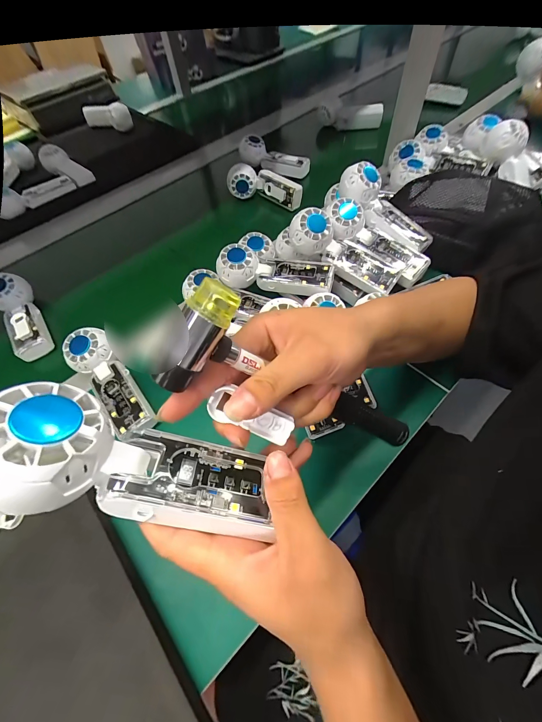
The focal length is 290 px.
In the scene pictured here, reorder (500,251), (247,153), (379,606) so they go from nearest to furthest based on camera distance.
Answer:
(379,606), (500,251), (247,153)

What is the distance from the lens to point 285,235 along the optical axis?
1.504ft

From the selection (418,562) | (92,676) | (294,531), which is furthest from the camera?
(418,562)

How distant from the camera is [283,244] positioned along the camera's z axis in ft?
1.50

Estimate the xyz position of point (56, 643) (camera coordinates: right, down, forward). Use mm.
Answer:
(-196, 258, 263)

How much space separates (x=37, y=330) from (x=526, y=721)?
0.62 m

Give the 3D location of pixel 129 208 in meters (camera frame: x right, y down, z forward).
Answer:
(-0.315, -0.341, 0.642)

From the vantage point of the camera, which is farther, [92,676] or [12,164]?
[12,164]

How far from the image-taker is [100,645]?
0.856 feet

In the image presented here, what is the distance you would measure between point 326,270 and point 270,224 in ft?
1.05

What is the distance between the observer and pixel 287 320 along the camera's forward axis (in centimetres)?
18.5

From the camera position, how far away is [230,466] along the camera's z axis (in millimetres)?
186

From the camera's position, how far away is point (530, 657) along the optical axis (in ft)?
0.53

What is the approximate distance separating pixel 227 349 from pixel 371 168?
16.93 inches

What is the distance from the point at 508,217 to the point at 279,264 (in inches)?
12.72

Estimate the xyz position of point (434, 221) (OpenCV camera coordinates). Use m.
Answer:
(0.244, -0.207, 0.428)

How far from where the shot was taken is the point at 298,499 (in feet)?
0.52

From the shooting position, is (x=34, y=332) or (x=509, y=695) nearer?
(x=509, y=695)

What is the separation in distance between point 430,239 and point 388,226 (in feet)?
0.22

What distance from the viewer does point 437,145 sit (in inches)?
21.30

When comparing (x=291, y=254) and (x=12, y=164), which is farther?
(x=12, y=164)

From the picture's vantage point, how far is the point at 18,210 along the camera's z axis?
0.62 metres
